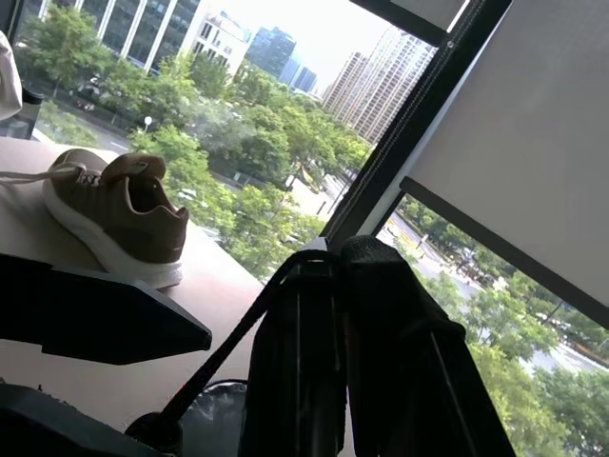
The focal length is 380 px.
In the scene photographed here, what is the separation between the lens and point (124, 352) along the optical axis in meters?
0.121

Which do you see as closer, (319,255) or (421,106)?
(319,255)

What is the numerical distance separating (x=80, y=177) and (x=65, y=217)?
0.048 meters

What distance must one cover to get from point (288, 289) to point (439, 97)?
25.14 inches

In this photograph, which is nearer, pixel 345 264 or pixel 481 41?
pixel 345 264

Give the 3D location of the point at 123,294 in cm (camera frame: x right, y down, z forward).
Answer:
(-5.5, 2.0, 11.8)

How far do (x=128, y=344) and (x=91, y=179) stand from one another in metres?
0.372

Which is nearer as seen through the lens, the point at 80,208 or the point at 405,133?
the point at 80,208

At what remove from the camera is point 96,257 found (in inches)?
16.34

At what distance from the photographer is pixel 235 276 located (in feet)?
2.134

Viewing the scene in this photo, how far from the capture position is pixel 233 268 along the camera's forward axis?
69.2 cm

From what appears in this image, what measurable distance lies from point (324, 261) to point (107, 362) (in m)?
0.090

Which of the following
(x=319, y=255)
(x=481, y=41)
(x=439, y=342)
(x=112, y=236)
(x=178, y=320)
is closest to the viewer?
(x=439, y=342)

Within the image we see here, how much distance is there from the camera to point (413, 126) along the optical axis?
2.147 ft

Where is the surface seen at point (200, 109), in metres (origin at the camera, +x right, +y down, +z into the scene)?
(-0.252, -0.305, 0.955)

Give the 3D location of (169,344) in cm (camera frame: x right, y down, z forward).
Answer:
(-4.3, 3.7, 12.4)

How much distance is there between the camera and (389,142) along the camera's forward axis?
2.261 ft

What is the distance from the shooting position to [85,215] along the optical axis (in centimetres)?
41.7

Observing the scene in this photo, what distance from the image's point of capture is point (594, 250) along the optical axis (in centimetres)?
53.9

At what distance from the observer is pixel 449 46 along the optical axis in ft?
2.011

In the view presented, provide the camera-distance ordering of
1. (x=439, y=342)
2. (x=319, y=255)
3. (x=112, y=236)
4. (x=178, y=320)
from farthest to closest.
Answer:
(x=112, y=236) → (x=178, y=320) → (x=319, y=255) → (x=439, y=342)

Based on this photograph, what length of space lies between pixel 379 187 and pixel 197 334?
0.620m

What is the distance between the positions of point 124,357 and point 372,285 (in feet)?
0.306
